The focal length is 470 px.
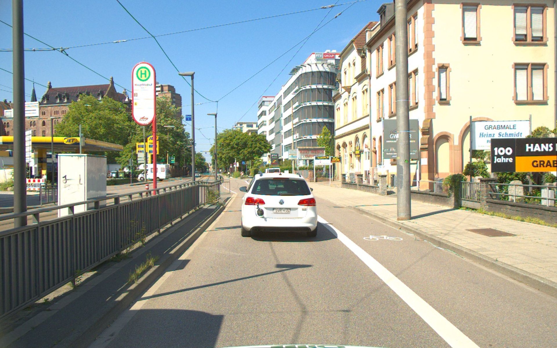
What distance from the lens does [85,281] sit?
570 cm

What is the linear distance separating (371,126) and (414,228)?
93.0 feet

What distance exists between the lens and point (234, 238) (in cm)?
1032

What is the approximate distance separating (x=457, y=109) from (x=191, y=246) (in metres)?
21.7

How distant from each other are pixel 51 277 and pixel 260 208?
481 centimetres

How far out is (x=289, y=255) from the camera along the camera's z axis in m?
8.58

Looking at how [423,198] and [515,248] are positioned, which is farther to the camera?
[423,198]

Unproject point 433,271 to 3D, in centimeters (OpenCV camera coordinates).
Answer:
(224, 143, 699)

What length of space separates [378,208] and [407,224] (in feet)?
15.6

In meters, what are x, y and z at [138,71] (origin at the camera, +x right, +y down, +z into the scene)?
(-3.34, -2.19, 10.78)

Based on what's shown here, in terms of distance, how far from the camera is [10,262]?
411cm

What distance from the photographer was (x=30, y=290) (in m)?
4.44

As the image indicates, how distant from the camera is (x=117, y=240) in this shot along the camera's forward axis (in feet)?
23.5

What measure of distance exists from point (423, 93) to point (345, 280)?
77.8ft

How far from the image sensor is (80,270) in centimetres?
558

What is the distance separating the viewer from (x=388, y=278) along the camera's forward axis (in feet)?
21.7

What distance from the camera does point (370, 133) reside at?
39679 mm

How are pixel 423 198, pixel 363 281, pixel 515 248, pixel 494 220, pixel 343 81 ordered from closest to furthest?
1. pixel 363 281
2. pixel 515 248
3. pixel 494 220
4. pixel 423 198
5. pixel 343 81

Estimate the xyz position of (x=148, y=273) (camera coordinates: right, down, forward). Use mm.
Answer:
(-1810, 1312, 6327)

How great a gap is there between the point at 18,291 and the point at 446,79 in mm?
27454

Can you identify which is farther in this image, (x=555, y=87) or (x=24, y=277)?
(x=555, y=87)

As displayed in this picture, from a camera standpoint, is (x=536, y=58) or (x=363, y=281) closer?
(x=363, y=281)

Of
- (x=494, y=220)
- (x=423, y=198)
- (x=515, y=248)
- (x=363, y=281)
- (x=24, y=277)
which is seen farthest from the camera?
(x=423, y=198)
